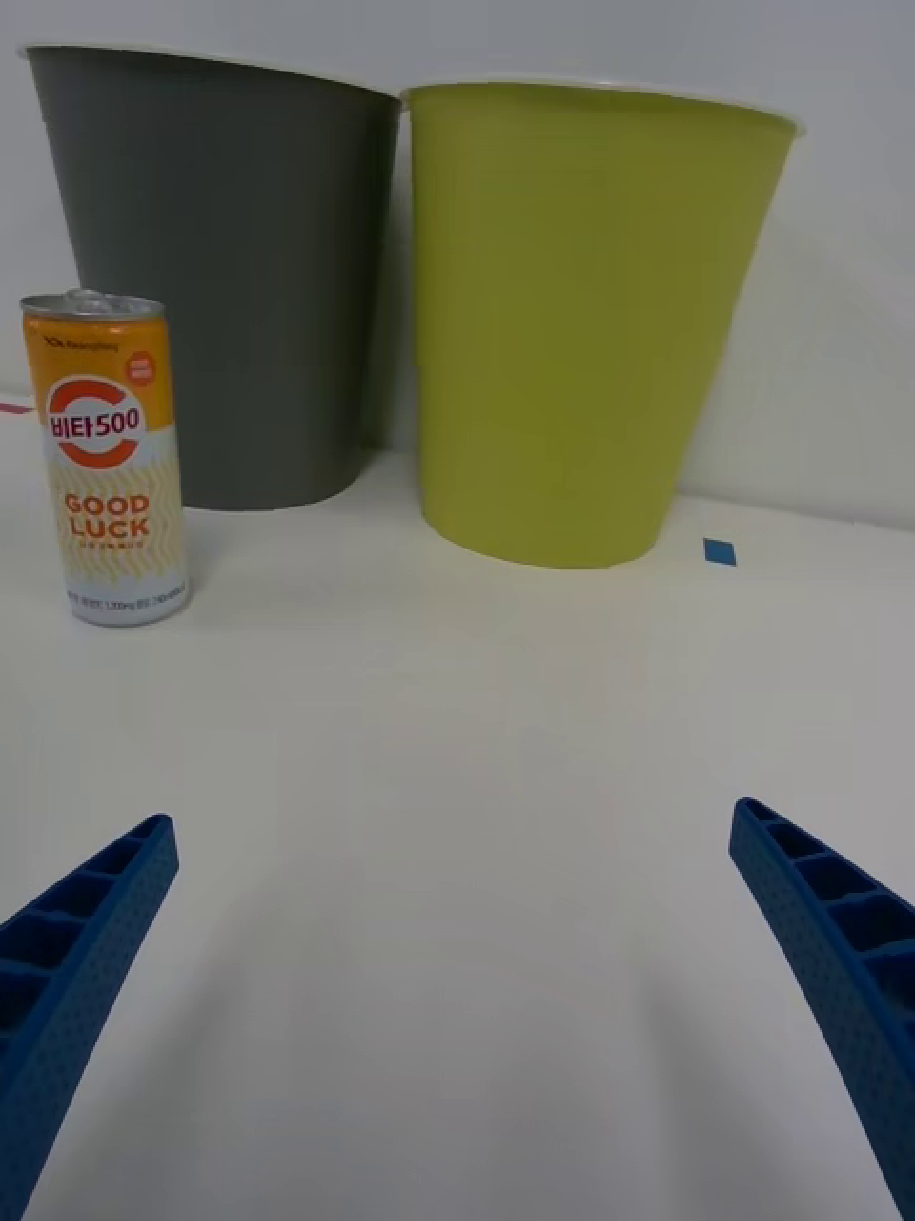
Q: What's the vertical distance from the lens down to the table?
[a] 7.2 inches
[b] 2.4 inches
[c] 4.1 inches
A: [a] 7.2 inches
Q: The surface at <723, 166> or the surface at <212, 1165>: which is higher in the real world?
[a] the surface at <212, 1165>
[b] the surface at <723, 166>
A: [b] the surface at <723, 166>
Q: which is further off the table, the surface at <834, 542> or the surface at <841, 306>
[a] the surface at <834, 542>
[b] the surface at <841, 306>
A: [b] the surface at <841, 306>
